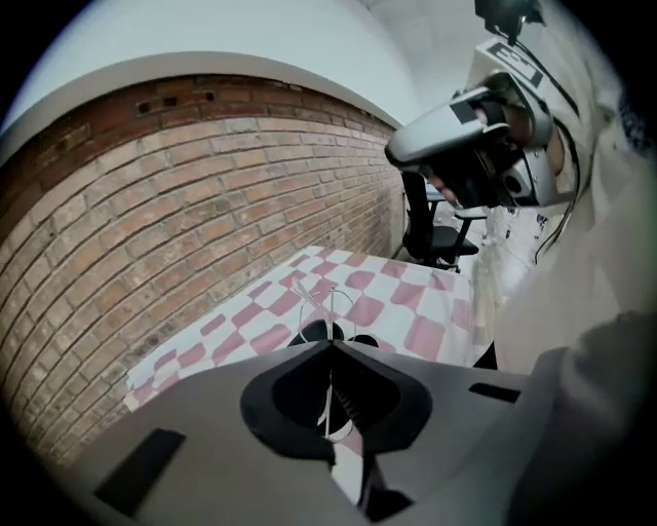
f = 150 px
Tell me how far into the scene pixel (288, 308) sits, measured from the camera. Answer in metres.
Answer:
0.377
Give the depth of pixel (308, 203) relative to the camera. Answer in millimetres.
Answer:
641
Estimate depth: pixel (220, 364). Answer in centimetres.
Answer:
25.8
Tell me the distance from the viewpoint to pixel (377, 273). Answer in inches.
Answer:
16.7
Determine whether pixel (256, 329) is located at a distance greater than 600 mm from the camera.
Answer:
no
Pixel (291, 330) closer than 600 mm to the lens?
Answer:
yes
